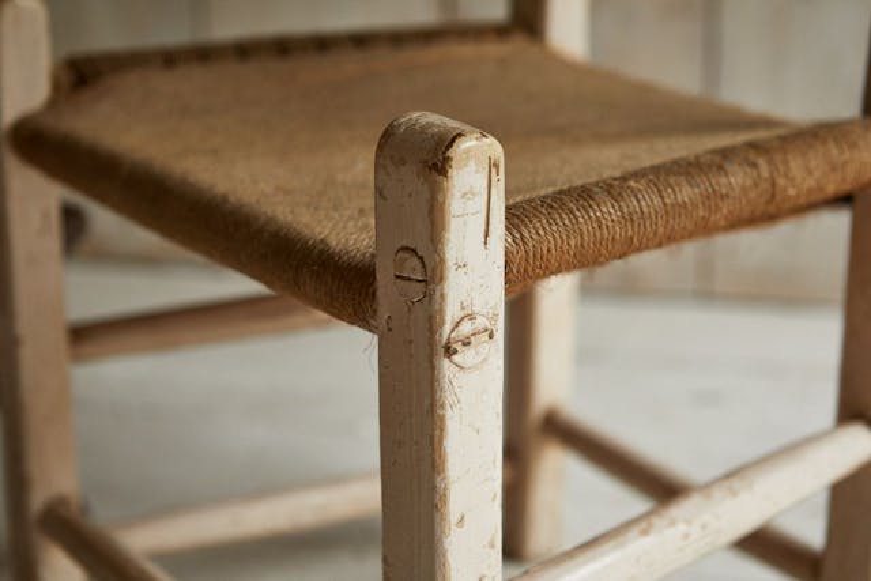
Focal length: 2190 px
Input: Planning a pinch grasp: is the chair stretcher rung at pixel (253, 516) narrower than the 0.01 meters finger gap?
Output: nope
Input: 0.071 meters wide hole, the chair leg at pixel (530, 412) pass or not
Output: yep
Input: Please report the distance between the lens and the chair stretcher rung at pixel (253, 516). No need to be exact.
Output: about 1.4 meters
